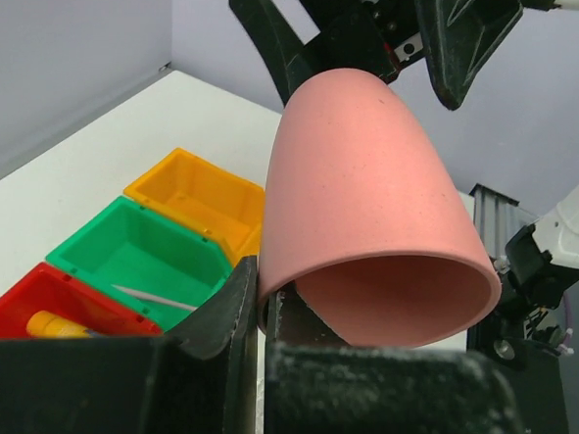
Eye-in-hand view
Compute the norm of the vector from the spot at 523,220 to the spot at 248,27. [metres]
0.75
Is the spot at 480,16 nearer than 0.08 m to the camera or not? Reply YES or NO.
NO
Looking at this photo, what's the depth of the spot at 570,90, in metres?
0.66
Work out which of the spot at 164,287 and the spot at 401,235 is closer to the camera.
spot at 401,235
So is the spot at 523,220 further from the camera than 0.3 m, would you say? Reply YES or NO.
YES
